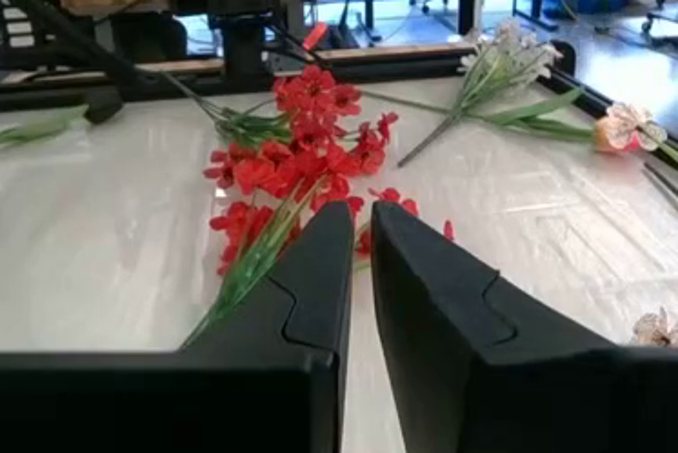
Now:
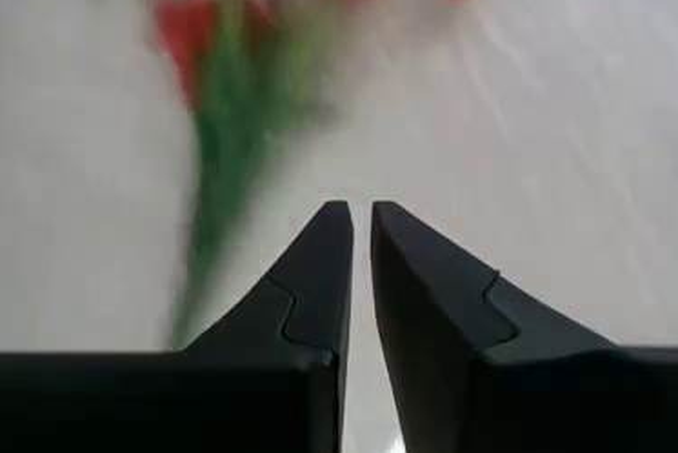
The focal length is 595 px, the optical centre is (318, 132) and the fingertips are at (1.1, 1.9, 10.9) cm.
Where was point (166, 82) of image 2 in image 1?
[213, 253]
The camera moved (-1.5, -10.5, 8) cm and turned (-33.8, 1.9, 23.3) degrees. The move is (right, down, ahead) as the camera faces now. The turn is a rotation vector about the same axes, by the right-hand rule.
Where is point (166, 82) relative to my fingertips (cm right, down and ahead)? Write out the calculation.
Same point in image 1: (213, 253)
Lens distortion: small
Corrected for the turn = (213, 253) rotated by (33.8, -1.9, -23.3) degrees = (173, -62)
Disparity in y = -62 - 82 = -144 px
Pixels from centre = -62 - 132 = -194 px
Depth = (focal length * move down - pixels from centre * move ahead) / disparity = (595 * (-10.5) - (-194) * 8) / (-144) = (-6247.5 - (-1552)) / (-144) = -4695.5 / (-144) = 32.6 cm
Right of the camera = (x - centre x) * depth / focal length = (166 - 318) * 32.6 / 595 = -8.3 cm
Down from the camera = (y - centre y) * depth / focal length = (82 - 132) * 32.6 / 595 = -2.7 cm
From the fingertips = (right, down, depth) - fingertips = (-8.3, -2.7, 32.6) - (1.1, 1.9, 10.9) = (-9.4, -4.6, 21.7) cm
Is that point where the fingertips would close? no
